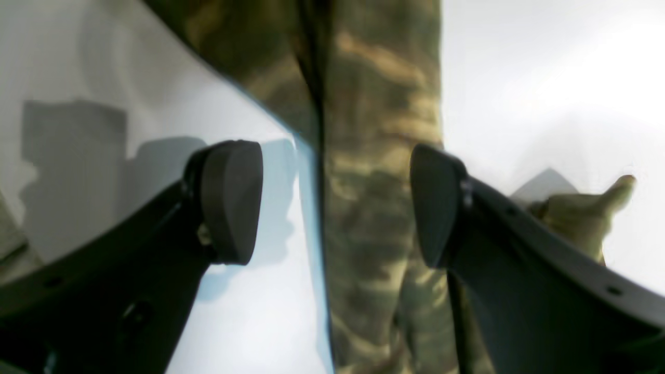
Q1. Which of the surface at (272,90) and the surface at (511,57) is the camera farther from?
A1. the surface at (511,57)

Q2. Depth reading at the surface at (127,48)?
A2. 154 mm

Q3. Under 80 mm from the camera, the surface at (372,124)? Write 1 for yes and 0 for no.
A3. 0

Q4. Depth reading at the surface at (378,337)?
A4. 213 mm

